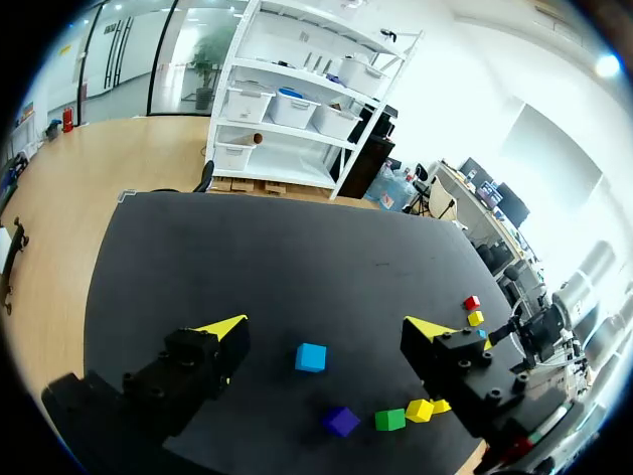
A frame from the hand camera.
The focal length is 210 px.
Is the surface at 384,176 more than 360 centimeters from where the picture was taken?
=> No
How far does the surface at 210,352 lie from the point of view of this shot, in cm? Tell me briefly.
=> The camera is separated from the surface at 210,352 by 6.3 centimeters.
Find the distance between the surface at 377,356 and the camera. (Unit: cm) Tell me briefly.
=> The depth of the surface at 377,356 is 28.2 centimeters.
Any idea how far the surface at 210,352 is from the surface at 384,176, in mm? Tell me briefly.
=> Taking depth into account, the surface at 210,352 and the surface at 384,176 are 2259 millimeters apart.
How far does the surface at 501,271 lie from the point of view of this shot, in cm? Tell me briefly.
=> From where the picture was taken, the surface at 501,271 is about 169.5 centimeters away.
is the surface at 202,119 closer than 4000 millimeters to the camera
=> Yes
